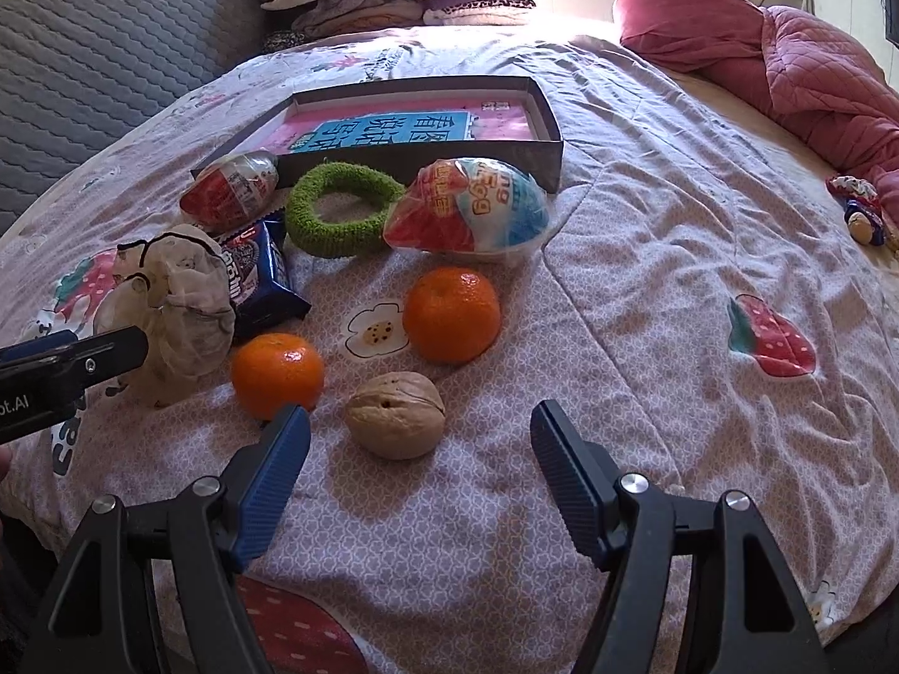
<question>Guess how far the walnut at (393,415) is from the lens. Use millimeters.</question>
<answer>122</answer>
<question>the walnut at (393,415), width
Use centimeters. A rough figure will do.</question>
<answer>3</answer>
